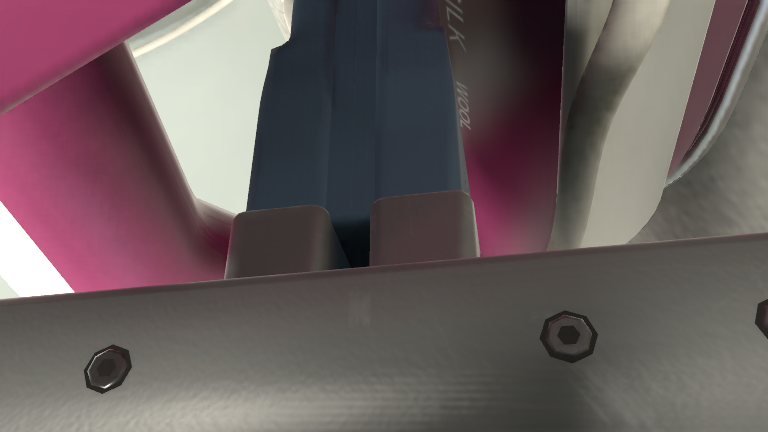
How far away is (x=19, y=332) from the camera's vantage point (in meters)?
0.074

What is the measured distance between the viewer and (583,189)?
0.376ft

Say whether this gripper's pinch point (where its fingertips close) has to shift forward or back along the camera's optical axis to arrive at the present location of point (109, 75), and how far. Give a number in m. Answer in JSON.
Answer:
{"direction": "back", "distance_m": 0.019}

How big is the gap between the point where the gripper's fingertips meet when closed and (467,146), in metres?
0.048

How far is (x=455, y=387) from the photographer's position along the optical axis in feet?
0.205

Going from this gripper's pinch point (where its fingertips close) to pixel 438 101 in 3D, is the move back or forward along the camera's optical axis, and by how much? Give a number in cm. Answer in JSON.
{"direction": "back", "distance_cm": 3.8}

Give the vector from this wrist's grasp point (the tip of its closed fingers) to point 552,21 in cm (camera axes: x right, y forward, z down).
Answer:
(2.6, -1.9, 0.4)

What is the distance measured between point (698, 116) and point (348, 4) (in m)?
0.088

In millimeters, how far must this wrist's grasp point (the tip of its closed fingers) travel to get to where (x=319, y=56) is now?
33

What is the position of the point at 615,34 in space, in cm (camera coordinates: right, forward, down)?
(2.7, 8.4, -2.1)

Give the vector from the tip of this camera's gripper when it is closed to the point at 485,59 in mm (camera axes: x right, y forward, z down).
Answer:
(19, 7, 4)

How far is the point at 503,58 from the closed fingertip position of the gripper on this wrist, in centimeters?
2.2

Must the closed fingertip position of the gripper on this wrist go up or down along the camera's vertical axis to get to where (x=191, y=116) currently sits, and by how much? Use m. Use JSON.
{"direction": "up", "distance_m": 0.050}

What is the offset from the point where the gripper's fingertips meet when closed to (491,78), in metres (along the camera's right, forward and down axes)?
(0.021, 0.009, 0.007)

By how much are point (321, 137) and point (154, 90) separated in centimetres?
51.7

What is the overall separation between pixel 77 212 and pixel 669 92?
4.05 inches

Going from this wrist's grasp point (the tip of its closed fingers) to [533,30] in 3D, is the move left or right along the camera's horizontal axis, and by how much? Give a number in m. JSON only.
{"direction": "right", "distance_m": 0.024}

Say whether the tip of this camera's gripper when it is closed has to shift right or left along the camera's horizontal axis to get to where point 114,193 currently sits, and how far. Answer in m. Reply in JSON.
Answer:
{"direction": "left", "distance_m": 0.044}

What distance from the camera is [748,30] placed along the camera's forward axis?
0.137 m

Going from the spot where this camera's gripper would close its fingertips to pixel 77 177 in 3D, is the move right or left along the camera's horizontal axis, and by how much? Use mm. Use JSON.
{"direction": "left", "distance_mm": 47}
